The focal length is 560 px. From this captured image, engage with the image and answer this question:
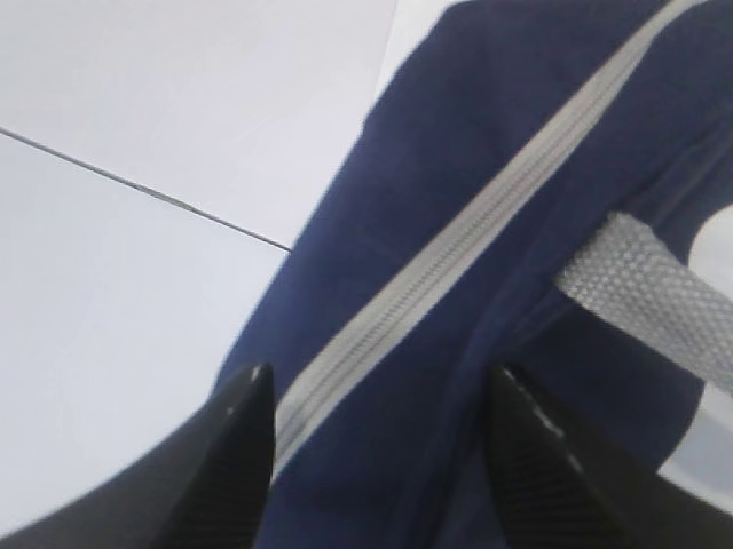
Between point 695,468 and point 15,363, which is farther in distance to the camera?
point 15,363

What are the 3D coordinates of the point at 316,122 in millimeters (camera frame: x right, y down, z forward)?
(-44, -117, 494)

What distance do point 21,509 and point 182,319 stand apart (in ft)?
0.49

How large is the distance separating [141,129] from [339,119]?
168 millimetres

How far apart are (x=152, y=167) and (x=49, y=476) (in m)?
0.22

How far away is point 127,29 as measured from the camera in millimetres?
436

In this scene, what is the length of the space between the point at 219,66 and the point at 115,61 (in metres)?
0.08

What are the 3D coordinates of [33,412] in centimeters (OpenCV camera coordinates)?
(-20.8, 9.8, 35.5)

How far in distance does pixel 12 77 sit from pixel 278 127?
0.20 m

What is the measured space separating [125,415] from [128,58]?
26.4cm

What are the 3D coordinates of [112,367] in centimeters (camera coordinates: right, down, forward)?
(-17.2, 7.5, 38.4)

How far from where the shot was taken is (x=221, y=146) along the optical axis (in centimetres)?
45.2

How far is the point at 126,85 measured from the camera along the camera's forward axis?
42.8 centimetres

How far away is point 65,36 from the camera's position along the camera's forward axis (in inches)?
16.69

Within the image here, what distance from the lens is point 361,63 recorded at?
51.9cm

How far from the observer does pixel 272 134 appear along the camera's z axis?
1.553 ft

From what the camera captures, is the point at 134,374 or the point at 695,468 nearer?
the point at 695,468

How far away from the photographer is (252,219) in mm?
460

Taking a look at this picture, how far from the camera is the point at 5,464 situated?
342 mm

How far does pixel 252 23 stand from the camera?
0.47 meters

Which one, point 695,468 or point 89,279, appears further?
point 89,279
